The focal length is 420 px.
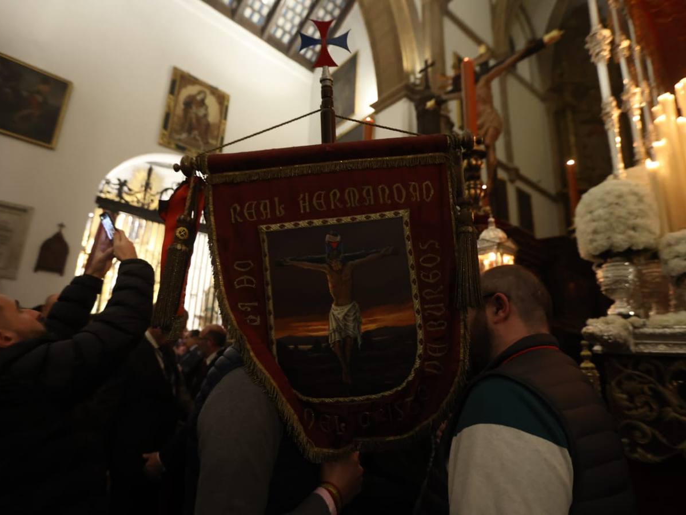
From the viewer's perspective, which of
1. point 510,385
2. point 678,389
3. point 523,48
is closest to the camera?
point 510,385

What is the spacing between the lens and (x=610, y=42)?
270 centimetres

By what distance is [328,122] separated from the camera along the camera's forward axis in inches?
53.3

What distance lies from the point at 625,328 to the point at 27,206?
19.6 ft

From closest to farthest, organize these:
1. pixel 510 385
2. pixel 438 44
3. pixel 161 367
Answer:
pixel 510 385 → pixel 161 367 → pixel 438 44

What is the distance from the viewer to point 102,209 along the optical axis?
591 centimetres

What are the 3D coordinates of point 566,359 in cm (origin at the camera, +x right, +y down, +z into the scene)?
(60, 27, 114)

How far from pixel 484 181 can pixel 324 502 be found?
19.3 ft

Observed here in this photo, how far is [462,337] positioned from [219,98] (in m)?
7.01

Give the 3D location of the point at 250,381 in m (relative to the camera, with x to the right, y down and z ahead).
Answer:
(-0.23, 0.30, 1.03)

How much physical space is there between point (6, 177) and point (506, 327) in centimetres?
590

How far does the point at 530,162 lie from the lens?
8.14 metres

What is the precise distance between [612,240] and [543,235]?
661cm

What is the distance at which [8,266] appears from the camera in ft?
15.8

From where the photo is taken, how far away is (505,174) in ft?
23.4

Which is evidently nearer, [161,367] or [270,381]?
[270,381]

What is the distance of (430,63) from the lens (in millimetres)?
5632

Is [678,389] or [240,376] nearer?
[240,376]

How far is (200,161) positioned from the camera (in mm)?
1135

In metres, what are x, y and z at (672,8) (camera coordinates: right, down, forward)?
(1.93, -1.46, 2.49)

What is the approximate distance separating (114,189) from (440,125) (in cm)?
489

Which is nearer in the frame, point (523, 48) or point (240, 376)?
point (240, 376)

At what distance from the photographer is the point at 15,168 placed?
501 cm
